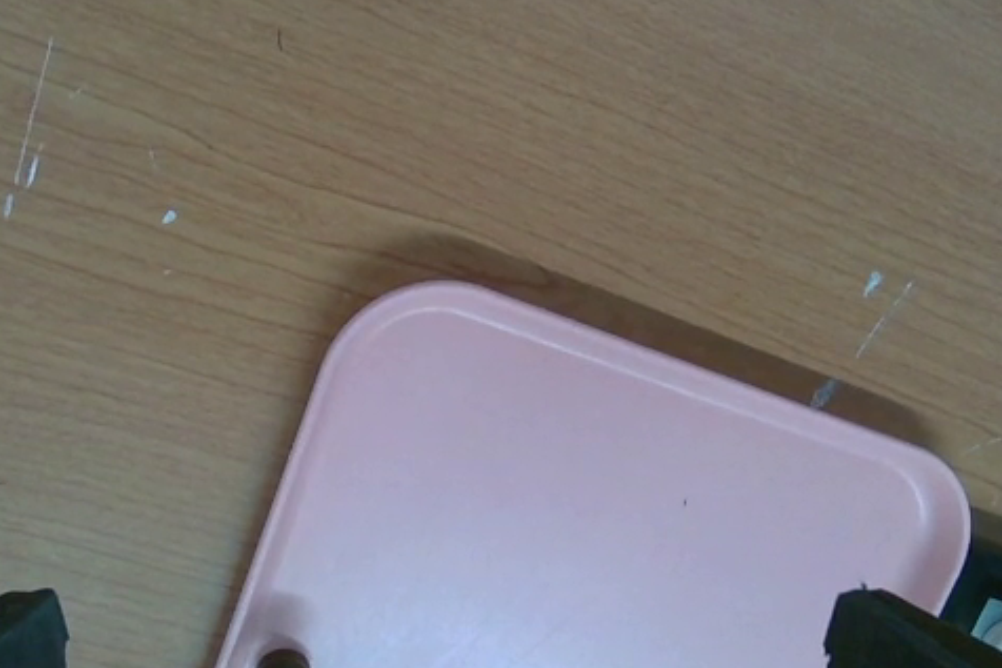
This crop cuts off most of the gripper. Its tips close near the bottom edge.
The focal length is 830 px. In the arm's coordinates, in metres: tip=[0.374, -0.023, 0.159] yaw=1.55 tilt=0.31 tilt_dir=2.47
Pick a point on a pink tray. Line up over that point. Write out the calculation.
Pink tray: pixel (558, 553)
Where the gripper would land: (351, 376)
Offset right in the picture: about 0.063 m
Offset up in the picture: about -0.060 m
Picture right, in the arm's axes = (cos(yaw), sin(yaw)) = (cos(1.55), sin(1.55)) = (0.021, 1.000)
Picture up, in the arm's axes = (-sin(yaw), cos(yaw)) = (-1.000, 0.021)
Move = offset right * picture right + offset up * picture up = 0.063 * (0.021, 1.000) + (-0.060) * (-1.000, 0.021) = (0.061, 0.062) m
Goal = tip + move = (0.374, -0.023) + (0.061, 0.062) = (0.435, 0.039) m
Length of the move = sqrt(0.061^2 + 0.062^2) = 0.087 m
Lined up before the move (within 0.02 m)? 0.087 >= 0.02, so no
